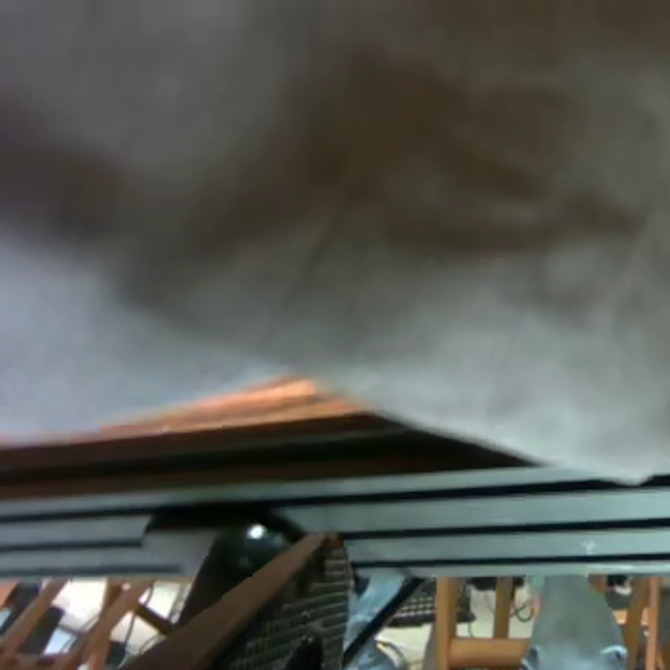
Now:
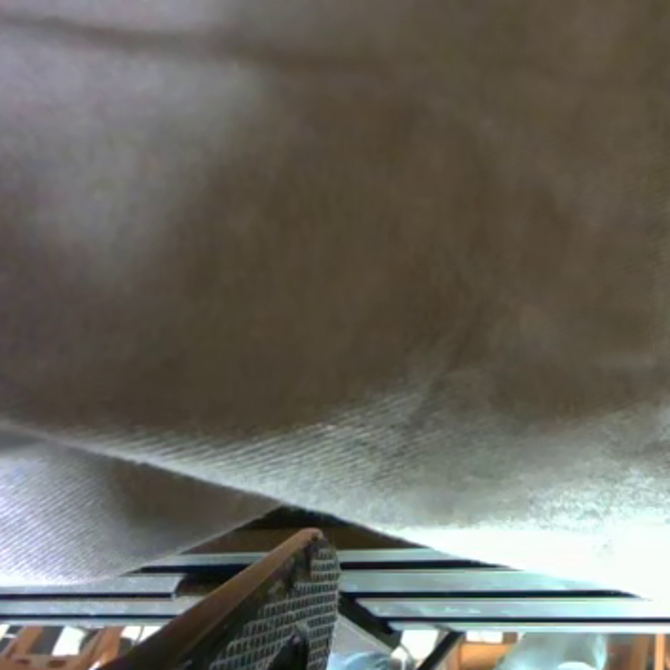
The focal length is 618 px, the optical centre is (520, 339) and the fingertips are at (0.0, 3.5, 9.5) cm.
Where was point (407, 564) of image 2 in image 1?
[363, 495]
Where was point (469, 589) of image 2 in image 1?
[425, 525]
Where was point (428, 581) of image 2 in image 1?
[386, 518]
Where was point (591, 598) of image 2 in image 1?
[541, 533]
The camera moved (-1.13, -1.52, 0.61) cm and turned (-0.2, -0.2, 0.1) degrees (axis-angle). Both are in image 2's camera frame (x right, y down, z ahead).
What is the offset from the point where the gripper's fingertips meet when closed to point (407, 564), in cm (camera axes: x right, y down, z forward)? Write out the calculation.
In image 1: (363, 495)
Lens distortion: small
Corrected for the turn = (363, 495) rotated by (0.2, 0.2, -0.1) degrees = (366, 493)
Shift in y = 493 - 564 = -71 px
Pixels from centre = 493 - 339 = 154 px
Depth = (focal length * move down - pixels from centre * move ahead) / shift = (618 * (-1.52) - 154 * 0.61) / (-71) = (-939.36 - 93.94) / (-71) = -1033.3 / (-71) = 14.6 cm
Right of the camera = (x - centre x) * depth / focal length = (407 - 520) * 14.6 / 618 = -2.7 cm
Down from the camera = (y - centre y) * depth / focal length = (564 - 339) * 14.6 / 618 = 5.3 cm
Offset = (right, down, depth) - fingertips = (-2.7, 5.3, 14.6) - (0.0, 3.5, 9.5) = (-2.7, 1.8, 5.1) cm
Between the fingers? no
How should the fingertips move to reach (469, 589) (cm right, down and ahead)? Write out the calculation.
In image 1: (425, 525)
Lens distortion: small
Corrected for the turn = (425, 525) rotated by (0.2, 0.2, -0.1) degrees = (428, 523)
Shift in y = 523 - 589 = -66 px
Pixels from centre = 523 - 339 = 184 px
Depth = (focal length * move down - pixels from centre * move ahead) / shift = (618 * (-1.52) - 184 * 0.61) / (-66) = (-939.36 - 112.24) / (-66) = -1051.6 / (-66) = 15.9 cm
Right of the camera = (x - centre x) * depth / focal length = (469 - 520) * 15.9 / 618 = -1.3 cm
Down from the camera = (y - centre y) * depth / focal length = (589 - 339) * 15.9 / 618 = 6.4 cm
Offset = (right, down, depth) - fingertips = (-1.3, 6.4, 15.9) - (0.0, 3.5, 9.5) = (-1.3, 2.9, 6.4) cm
Between the fingers? no
